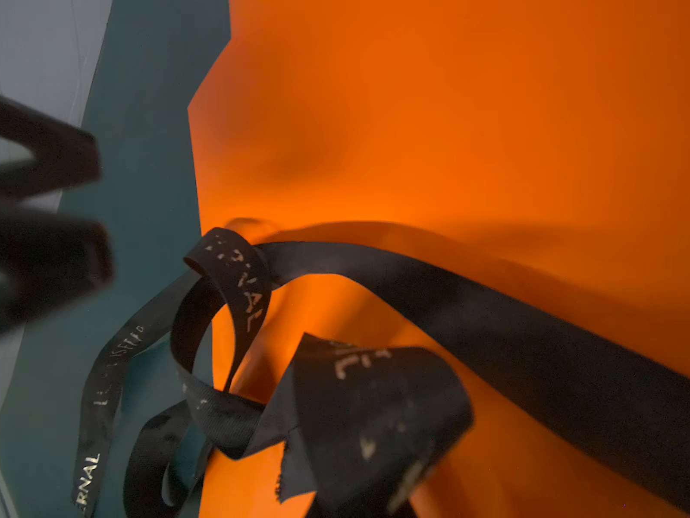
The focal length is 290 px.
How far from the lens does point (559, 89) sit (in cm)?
9.5

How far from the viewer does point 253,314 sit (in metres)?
0.140

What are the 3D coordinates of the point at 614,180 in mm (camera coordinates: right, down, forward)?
(81, -22, 84)

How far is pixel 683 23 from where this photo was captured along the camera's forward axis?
8.2 cm

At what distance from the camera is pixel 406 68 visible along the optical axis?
0.123 meters

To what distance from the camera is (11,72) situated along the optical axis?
0.415 m

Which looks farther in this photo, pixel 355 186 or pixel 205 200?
pixel 205 200

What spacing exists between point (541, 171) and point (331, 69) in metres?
0.105

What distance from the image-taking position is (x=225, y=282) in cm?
13.3

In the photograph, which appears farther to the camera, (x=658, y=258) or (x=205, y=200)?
(x=205, y=200)

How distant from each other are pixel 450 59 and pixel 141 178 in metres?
0.324

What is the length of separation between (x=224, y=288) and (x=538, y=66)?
0.484ft

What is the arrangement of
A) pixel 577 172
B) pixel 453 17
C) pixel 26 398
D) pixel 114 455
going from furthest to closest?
pixel 26 398, pixel 114 455, pixel 453 17, pixel 577 172

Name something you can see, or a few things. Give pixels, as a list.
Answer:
- black ribbon (515, 323)

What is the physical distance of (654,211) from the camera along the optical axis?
7.9 centimetres

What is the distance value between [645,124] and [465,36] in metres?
0.068

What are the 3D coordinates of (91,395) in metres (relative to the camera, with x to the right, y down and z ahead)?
(-0.206, 0.103, 0.242)

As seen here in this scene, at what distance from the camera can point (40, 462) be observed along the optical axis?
1.076 feet
